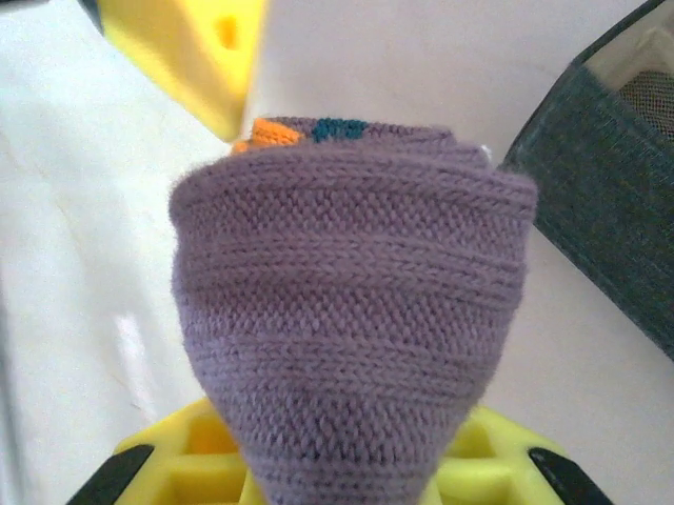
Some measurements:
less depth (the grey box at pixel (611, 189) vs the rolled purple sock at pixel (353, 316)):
rolled purple sock
